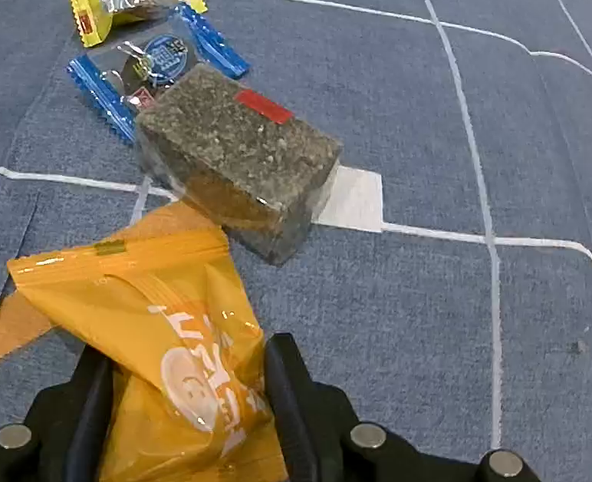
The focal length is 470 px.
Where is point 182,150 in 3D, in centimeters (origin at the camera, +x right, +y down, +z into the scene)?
(-3.3, -2.7, 13.3)

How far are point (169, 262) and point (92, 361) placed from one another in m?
0.034

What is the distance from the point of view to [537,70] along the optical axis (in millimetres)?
221

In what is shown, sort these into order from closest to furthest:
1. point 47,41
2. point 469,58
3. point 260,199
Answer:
point 260,199 → point 47,41 → point 469,58

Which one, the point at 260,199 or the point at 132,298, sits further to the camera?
the point at 260,199

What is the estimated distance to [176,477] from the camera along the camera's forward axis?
0.090 meters

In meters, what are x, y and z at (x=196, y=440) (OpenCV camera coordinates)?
(-0.019, 0.041, 0.089)

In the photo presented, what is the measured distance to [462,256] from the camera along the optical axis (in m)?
0.160

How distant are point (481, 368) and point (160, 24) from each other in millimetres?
193

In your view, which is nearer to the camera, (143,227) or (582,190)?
(143,227)

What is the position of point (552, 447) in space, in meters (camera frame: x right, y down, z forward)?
(0.091, 0.068, 0.133)

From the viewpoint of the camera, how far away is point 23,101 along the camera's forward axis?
0.163m

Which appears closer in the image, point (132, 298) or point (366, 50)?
point (132, 298)

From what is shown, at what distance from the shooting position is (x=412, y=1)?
9.11 inches

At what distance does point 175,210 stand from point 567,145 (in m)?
0.182

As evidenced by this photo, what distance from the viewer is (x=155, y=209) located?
150 millimetres

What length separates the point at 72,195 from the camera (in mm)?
147

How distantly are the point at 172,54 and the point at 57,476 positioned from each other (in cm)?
14.6

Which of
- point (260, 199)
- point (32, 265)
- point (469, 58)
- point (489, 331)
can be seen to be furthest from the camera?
point (469, 58)

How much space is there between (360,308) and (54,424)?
97mm

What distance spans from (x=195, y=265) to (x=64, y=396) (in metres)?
0.051

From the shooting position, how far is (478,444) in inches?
5.16

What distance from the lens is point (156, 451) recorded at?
8.6 cm
